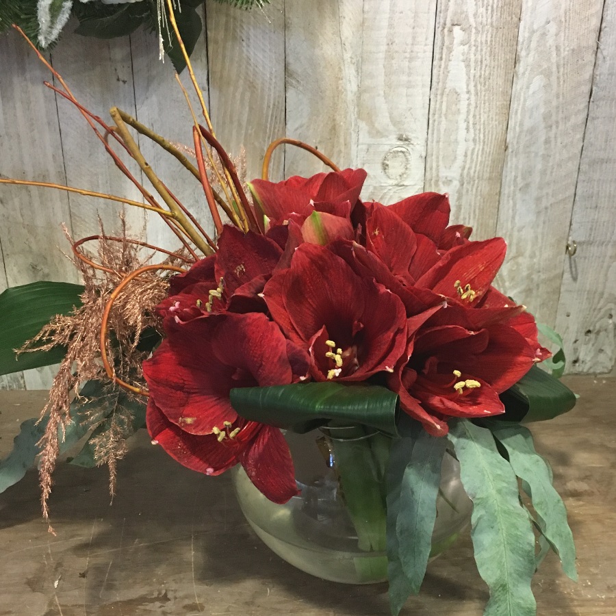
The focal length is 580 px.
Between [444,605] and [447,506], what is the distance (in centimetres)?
13

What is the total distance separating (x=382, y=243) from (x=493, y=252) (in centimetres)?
10

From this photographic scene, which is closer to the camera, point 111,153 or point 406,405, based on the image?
point 406,405

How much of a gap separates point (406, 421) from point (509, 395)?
4.0 inches

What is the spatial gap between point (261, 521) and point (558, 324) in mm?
747

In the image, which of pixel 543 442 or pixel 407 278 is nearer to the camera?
pixel 407 278

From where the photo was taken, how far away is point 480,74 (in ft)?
3.02

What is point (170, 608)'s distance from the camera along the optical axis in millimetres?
638

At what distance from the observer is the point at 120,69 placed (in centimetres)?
90

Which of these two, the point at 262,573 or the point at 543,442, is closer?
the point at 262,573

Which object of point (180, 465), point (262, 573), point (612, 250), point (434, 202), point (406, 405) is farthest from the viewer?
point (612, 250)

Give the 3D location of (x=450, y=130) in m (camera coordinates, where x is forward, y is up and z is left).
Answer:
(0.96, 0.30, -0.24)

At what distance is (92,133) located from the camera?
3.06 ft

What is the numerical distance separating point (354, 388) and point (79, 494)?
0.53 meters

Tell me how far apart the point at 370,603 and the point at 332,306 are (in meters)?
0.36

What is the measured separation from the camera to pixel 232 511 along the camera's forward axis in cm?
78

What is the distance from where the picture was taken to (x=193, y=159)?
0.95 meters

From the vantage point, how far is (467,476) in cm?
51

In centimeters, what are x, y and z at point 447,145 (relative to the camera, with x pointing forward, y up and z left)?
(97, 27, -23)

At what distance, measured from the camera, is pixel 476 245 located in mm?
526

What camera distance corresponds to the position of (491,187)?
1.00 metres

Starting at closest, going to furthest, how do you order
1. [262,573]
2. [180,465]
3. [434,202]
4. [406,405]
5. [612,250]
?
[406,405]
[434,202]
[262,573]
[180,465]
[612,250]

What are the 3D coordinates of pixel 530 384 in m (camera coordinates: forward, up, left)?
(0.55, -0.07, -0.21)
